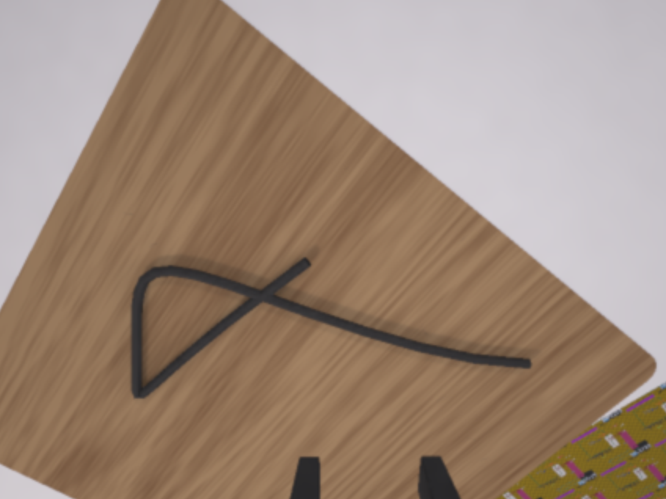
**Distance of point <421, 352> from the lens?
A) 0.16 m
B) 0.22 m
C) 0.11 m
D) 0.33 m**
B

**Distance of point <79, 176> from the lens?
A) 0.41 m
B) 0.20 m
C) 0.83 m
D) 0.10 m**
B

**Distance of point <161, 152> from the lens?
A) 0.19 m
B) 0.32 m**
A

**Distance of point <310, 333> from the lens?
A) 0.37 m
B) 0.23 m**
B

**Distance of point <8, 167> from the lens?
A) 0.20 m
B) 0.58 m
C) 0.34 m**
A

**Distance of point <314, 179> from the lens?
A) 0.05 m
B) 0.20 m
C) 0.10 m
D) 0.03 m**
B

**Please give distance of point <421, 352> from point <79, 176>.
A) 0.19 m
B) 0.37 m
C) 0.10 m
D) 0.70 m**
A

